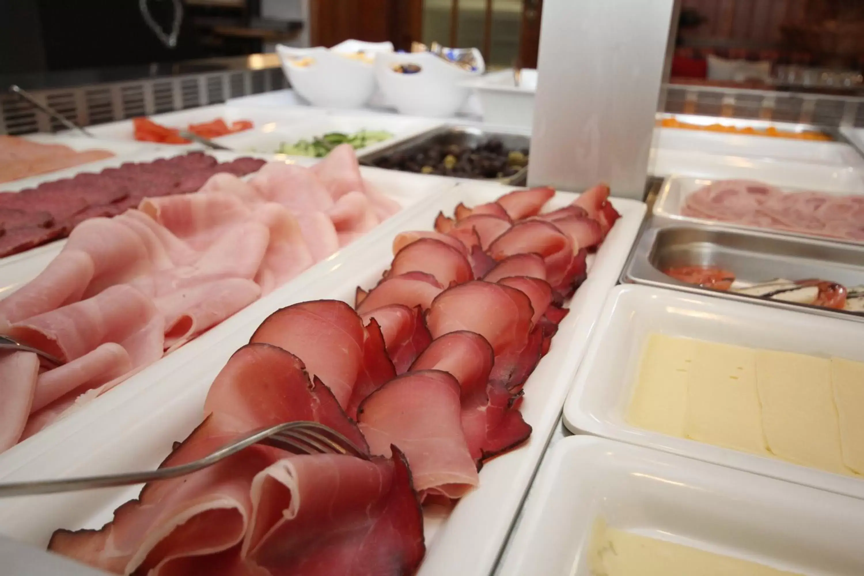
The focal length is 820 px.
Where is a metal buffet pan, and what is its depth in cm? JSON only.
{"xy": [454, 138], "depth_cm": 91.0}
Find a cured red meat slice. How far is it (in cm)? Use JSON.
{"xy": [422, 430], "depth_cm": 39.0}
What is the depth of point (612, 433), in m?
0.41
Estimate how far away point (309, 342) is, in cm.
41.3
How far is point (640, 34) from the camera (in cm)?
62.0
